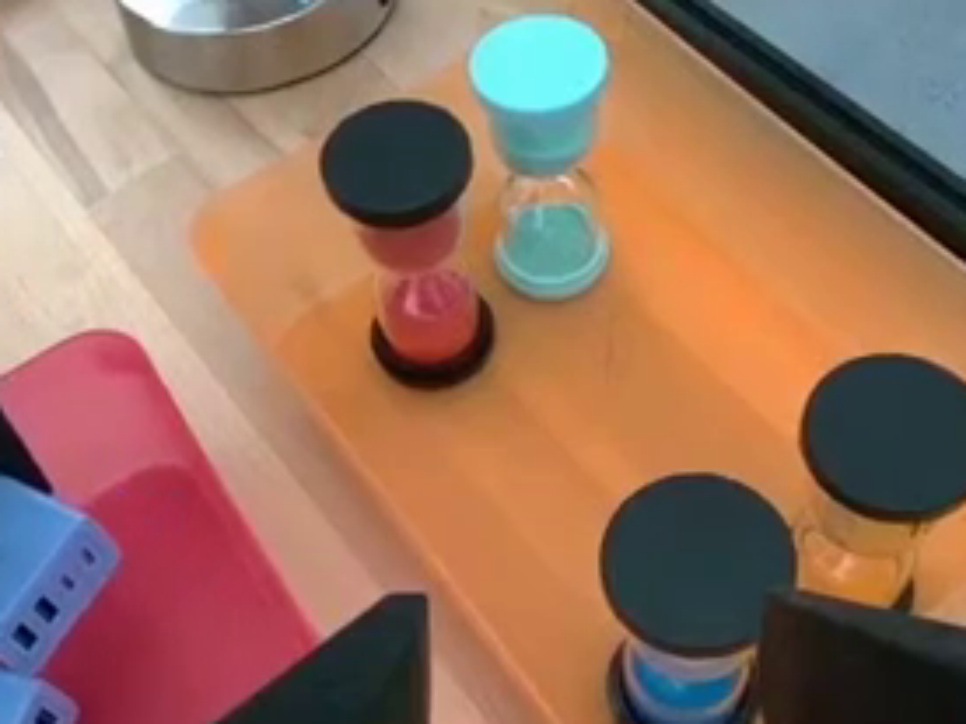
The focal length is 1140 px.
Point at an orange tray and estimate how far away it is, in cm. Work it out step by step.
Position in the image: (775, 278)
Endpoints: (413, 540), (854, 183)
Size in pixels = sqrt((854 - 413)^2 + (540 - 183)^2) = 567 px
Actual size ≈ 20.7 cm
Depth = focal length * actual size / size in pixels = 1140 * 20.7 / 567 = 41.6 cm
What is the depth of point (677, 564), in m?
0.272
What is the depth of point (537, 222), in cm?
41.3
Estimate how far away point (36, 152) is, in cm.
50.4
